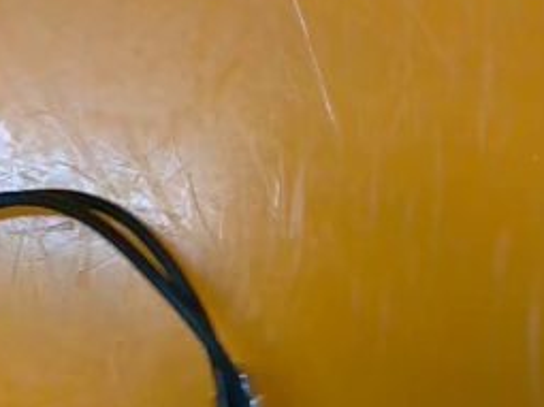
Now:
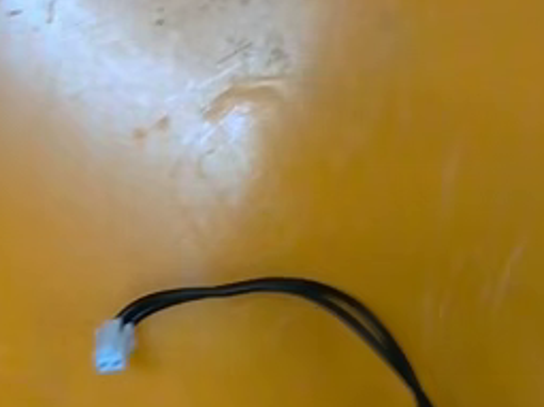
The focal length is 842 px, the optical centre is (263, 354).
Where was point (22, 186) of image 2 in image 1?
out of view
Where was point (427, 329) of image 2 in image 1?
[211, 255]
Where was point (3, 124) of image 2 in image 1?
out of view
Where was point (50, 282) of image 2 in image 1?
out of view
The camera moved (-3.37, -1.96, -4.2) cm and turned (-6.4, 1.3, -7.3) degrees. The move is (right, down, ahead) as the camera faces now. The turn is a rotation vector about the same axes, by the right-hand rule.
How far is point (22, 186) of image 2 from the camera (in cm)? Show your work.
Match in image 1: out of view, so can't triangulate
Depth by eye: about 13.8 cm
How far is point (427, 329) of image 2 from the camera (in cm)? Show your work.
Match in image 1: (211, 255)
Lens distortion: small
Without the rotation = (211, 255) rotated by (6.4, -1.3, 7.3) degrees = (210, 151)
Parallax in x = 210 - 427 = -217 px
Pixels from centre = 210 - 263 = -53 px
Depth = (focal length * move right - pixels from centre * move ahead) / parallax = (842 * (-3.37) - (-53) * (-4.2)) / (-217) = (-2837.54 - 222.6) / (-217) = -3060.14 / (-217) = 14.1 cm
